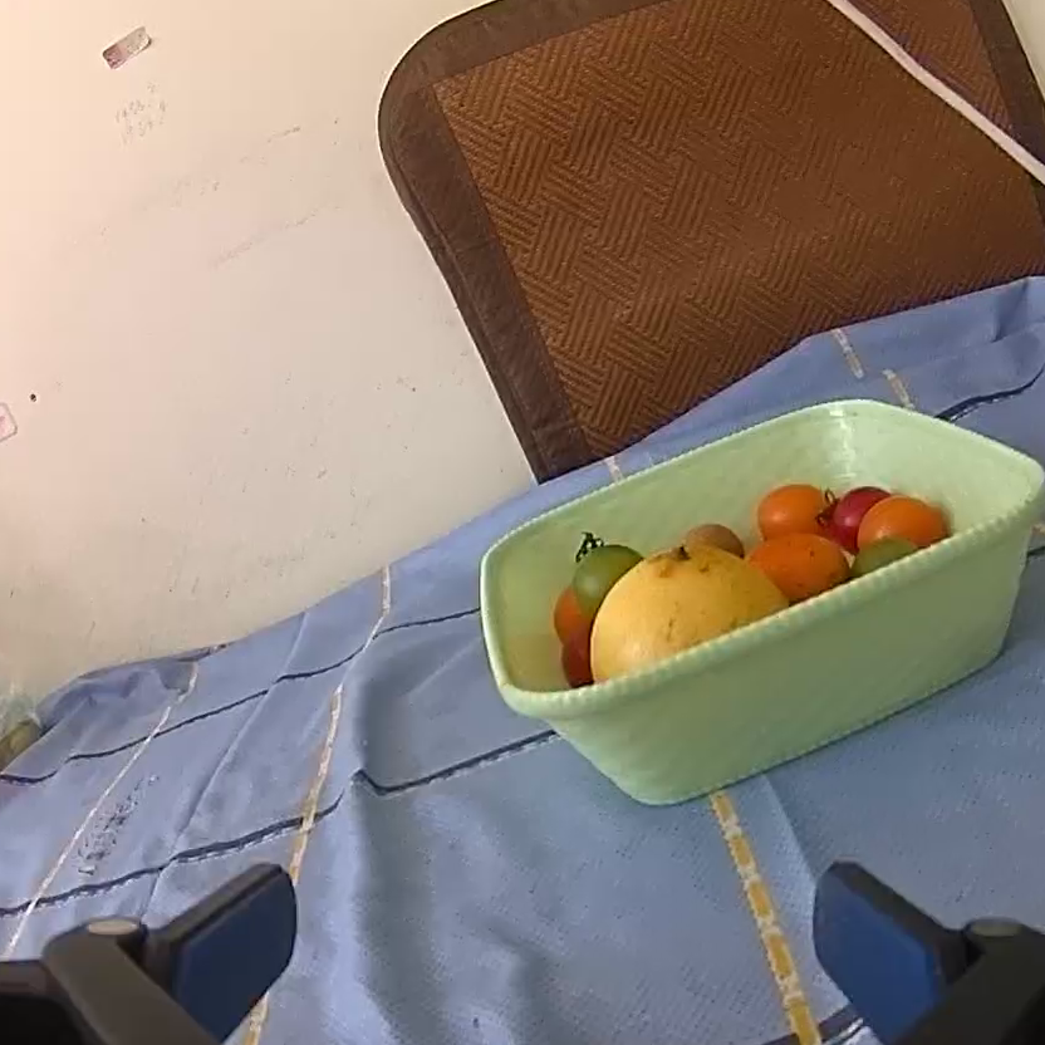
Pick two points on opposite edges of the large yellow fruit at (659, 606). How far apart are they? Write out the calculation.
Actual size ~ 5.2 cm
Opposite edges: (591, 636), (754, 566)
Apparent size = sqrt((754 - 591)**2 + (636 - 566)**2) = 177 px
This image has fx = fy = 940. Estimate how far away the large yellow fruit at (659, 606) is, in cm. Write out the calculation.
Depth = focal length * actual size / apparent size = 940 * 5.2 / 177 = 27.6 cm
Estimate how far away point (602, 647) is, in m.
0.274
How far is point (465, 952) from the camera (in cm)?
24.9
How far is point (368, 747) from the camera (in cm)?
37.2
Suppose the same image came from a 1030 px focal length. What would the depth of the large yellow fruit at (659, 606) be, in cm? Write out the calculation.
Depth = focal length * actual size / apparent size = 1030 * 5.2 / 177 = 30.3 cm
